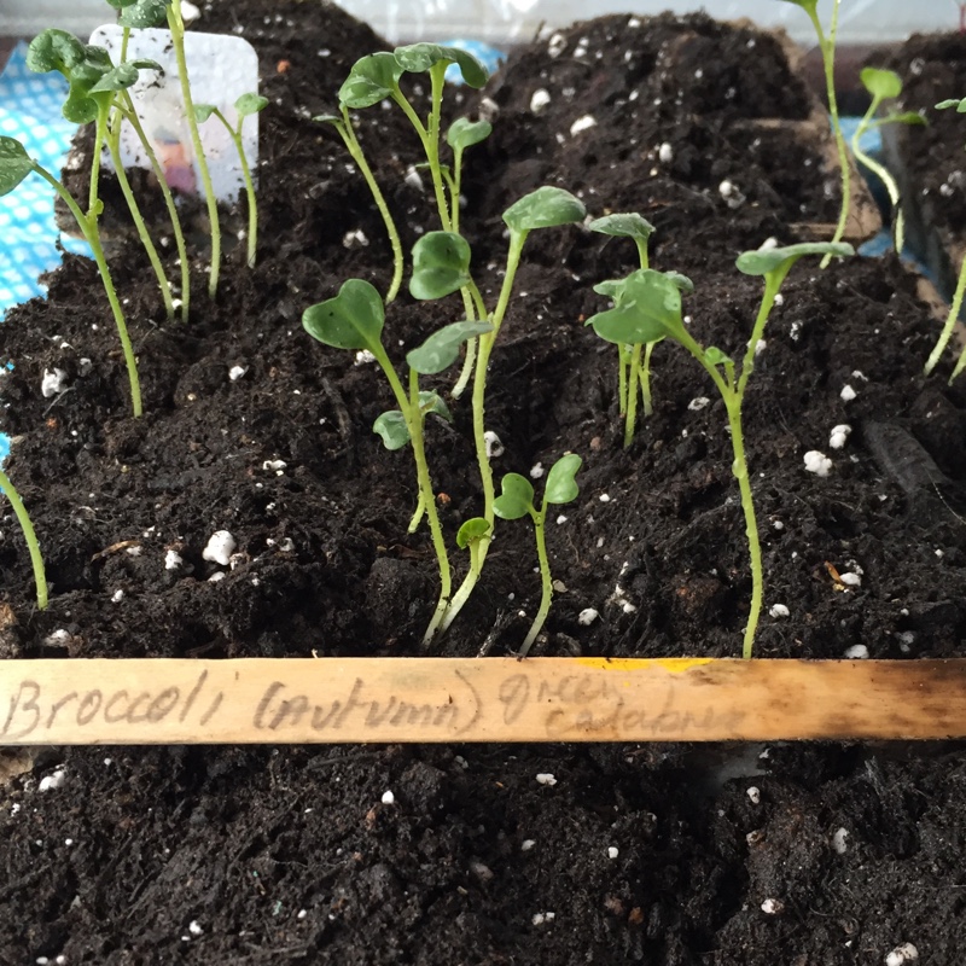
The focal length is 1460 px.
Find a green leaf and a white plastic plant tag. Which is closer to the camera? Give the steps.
Green leaf: at (787, 256), depth ≈ 17.9 cm
White plastic plant tag: at (168, 106), depth ≈ 27.6 cm
Comparison: 17.9 < 27.6
Closer to the camera: green leaf
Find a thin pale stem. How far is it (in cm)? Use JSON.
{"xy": [104, 278], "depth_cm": 23.2}
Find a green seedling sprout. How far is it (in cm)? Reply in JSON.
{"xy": [667, 321], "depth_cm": 18.2}
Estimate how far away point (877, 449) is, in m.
0.241
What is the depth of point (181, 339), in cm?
25.9
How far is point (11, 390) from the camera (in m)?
0.248
